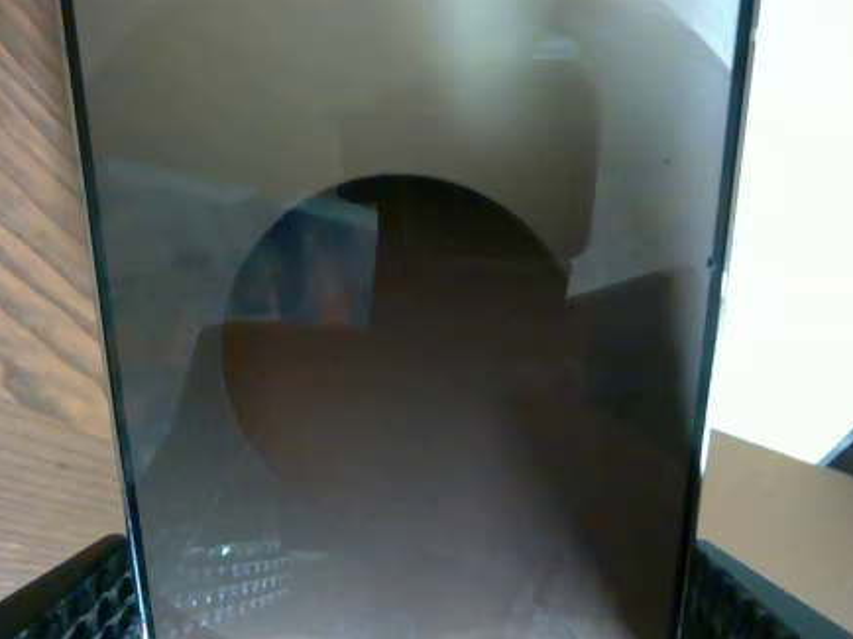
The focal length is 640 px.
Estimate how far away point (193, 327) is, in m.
0.083
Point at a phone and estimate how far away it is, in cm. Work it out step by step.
Pixel: (409, 177)
Opposite edges: (105, 348), (710, 348)
Apparent size = 710 - 105 = 605 px
Real size ~ 7.9 cm
Depth = focal length * real size / apparent size = 640 * 7.9 / 605 = 8.4 cm
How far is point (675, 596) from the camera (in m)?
0.090
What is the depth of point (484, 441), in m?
0.087
